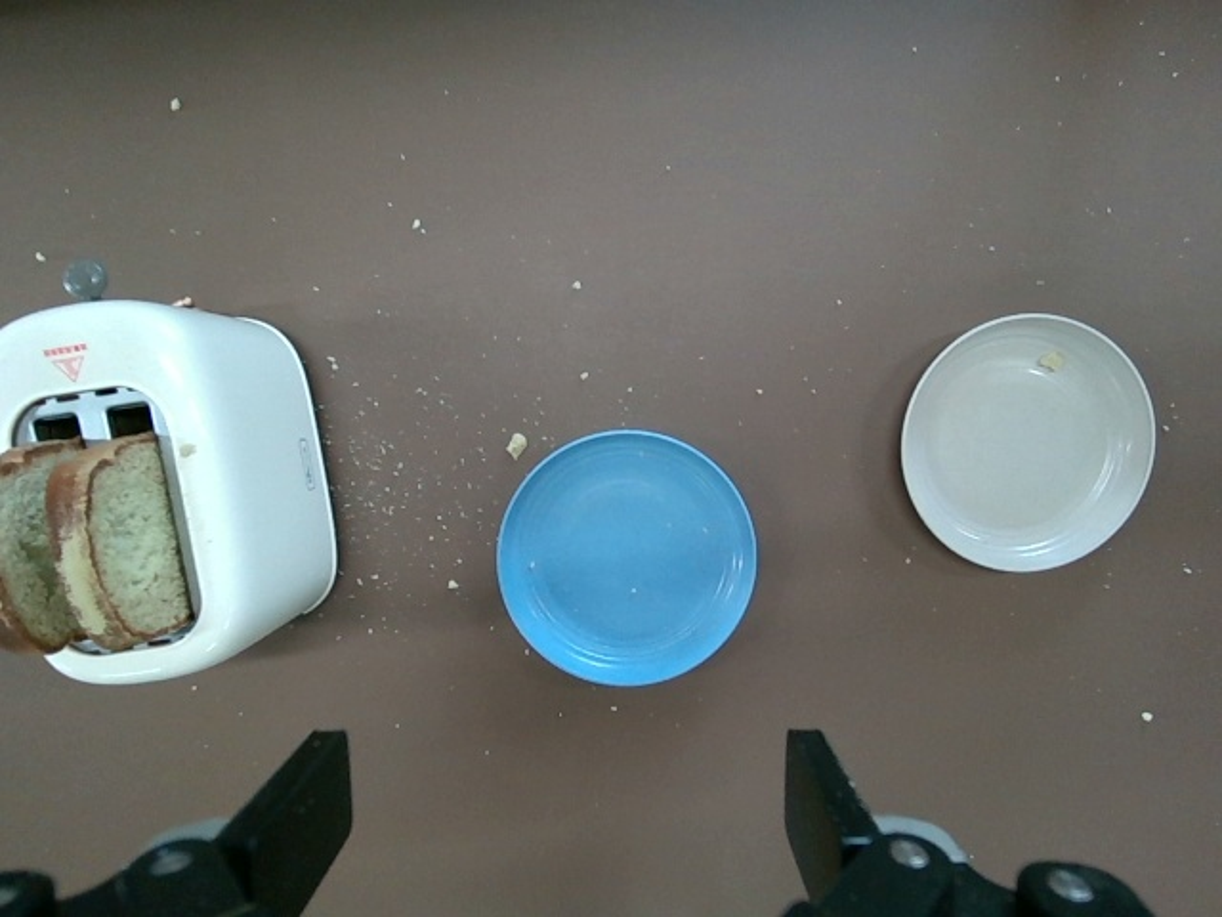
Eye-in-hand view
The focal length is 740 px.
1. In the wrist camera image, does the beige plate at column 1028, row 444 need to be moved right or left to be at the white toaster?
Left
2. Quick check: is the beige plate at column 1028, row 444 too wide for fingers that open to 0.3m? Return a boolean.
False
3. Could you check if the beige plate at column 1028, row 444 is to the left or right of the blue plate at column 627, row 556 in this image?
Right
